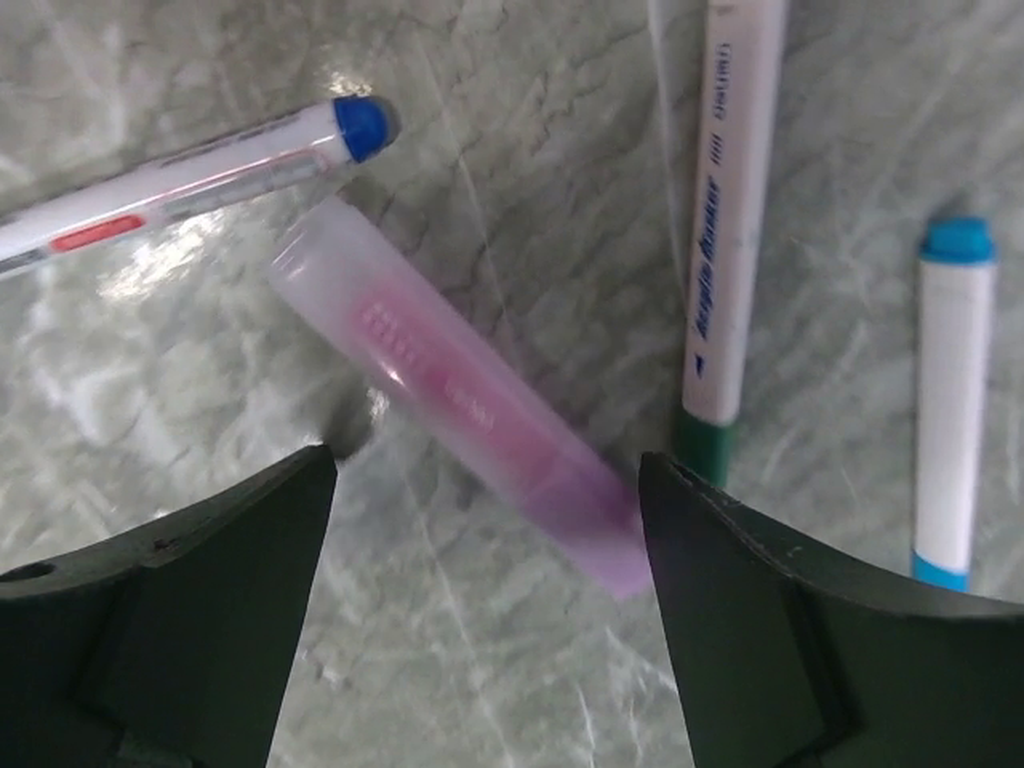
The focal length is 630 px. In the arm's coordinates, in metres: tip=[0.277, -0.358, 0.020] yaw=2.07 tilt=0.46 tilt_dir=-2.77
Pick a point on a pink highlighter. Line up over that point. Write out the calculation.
Pink highlighter: at (340, 272)
Spot straight below the gripper: (485, 462)
Gap right in the picture: about -0.029 m
Gap up in the picture: about 0.048 m
Picture right, in the arm's axes = (cos(yaw), sin(yaw)) = (cos(2.07), sin(2.07)) = (-0.479, 0.878)
Picture up, in the arm's axes = (-sin(yaw), cos(yaw)) = (-0.878, -0.479)
Move = gap right * picture right + gap up * picture up = -0.029 * (-0.479, 0.878) + 0.048 * (-0.878, -0.479) = (-0.028, -0.048) m
Target = tip + move = (0.277, -0.358) + (-0.028, -0.048) = (0.249, -0.406) m
Distance to move = sqrt((-0.028)^2 + (-0.048)^2) = 0.056 m
Lined up to begin with (within 0.02 m)? 0.056 >= 0.02, so no
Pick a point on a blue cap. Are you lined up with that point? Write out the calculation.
Blue cap: at (368, 124)
Spot straight below the gripper: (485, 462)
Gap right in the picture: about -0.021 m
Gap up in the picture: about 0.075 m
Picture right, in the arm's axes = (cos(yaw), sin(yaw)) = (cos(2.07), sin(2.07)) = (-0.479, 0.878)
Picture up, in the arm's axes = (-sin(yaw), cos(yaw)) = (-0.878, -0.479)
Move = gap right * picture right + gap up * picture up = -0.021 * (-0.479, 0.878) + 0.075 * (-0.878, -0.479) = (-0.056, -0.054) m
Target = tip + move = (0.277, -0.358) + (-0.056, -0.054) = (0.221, -0.412) m
Distance to move = sqrt((-0.056)^2 + (-0.054)^2) = 0.078 m
Lined up (within 0.02 m)? 0.078 >= 0.02, so no
